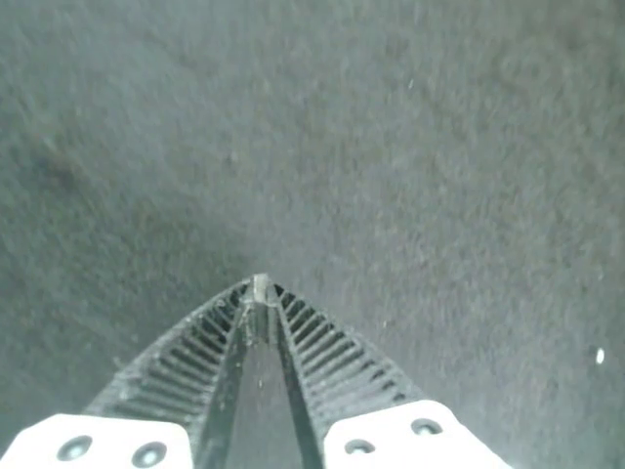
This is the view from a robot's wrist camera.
what is distance of the point at column 103, row 447 to the camera
(Unit: cm) Answer: ~7.0 centimeters
how far past the point at column 400, row 390 is the point at column 262, row 319, depth-wise
(Unit: cm) Answer: ~3.0 centimeters
is the camera less than 4 centimeters away from the point at column 381, row 387
Answer yes or no. Answer: No
From the camera's point of view, is the point at column 348, row 428 more than 6 centimeters away? Answer yes or no. Answer: Yes
